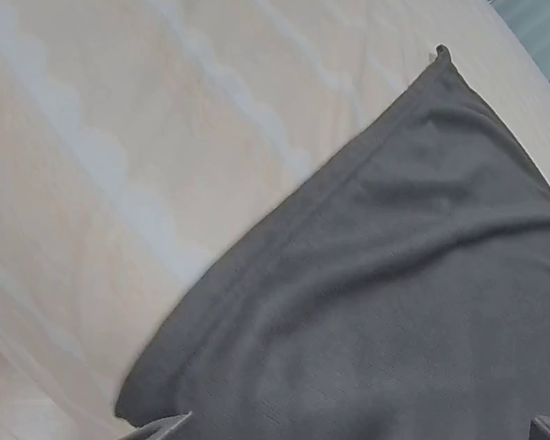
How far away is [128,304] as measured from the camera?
0.413 ft

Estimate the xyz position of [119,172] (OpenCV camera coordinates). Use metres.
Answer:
(-0.058, -0.018, 0.134)

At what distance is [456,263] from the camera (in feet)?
0.643

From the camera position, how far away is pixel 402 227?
183 mm

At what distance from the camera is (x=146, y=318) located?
126 mm

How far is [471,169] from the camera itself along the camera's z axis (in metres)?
0.261

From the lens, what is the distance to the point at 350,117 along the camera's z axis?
21.8 centimetres

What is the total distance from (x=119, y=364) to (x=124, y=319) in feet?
0.070

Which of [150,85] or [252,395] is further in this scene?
[150,85]

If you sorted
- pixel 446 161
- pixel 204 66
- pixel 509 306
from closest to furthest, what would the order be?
pixel 204 66
pixel 509 306
pixel 446 161

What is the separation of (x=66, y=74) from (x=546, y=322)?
345 millimetres

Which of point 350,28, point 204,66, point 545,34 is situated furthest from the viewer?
point 545,34

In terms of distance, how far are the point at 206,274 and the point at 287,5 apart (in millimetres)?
209

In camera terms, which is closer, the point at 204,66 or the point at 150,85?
the point at 150,85

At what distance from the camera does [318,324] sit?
0.140 m

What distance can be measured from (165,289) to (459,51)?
0.493 m

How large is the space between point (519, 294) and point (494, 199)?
8.4cm

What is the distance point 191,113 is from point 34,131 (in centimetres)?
6.4

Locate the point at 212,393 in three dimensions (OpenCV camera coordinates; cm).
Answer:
(-2.4, 6.1, 12.2)

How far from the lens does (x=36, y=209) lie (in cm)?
12.4

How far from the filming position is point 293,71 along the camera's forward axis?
210mm

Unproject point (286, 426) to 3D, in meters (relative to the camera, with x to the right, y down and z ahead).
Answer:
(0.001, 0.076, 0.123)
